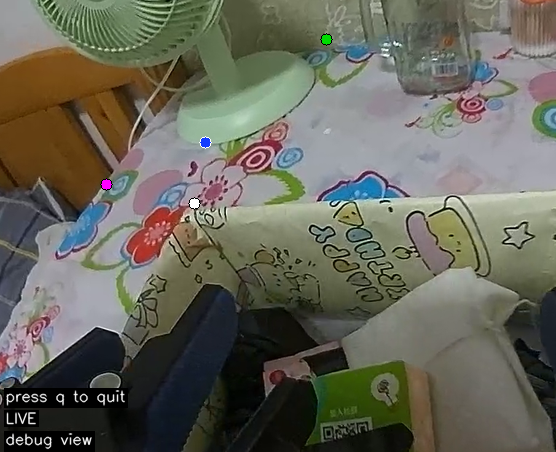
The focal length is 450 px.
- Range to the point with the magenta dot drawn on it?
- Close to 51.0 cm.
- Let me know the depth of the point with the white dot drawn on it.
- 41.7 cm, roughly.
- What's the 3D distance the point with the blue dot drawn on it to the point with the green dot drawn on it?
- About 21.4 cm apart.
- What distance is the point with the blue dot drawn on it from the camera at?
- 48.3 cm, roughly.
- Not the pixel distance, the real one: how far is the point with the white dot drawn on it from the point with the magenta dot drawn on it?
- Approximately 16.0 cm.
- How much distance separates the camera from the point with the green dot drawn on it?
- 54.5 cm.
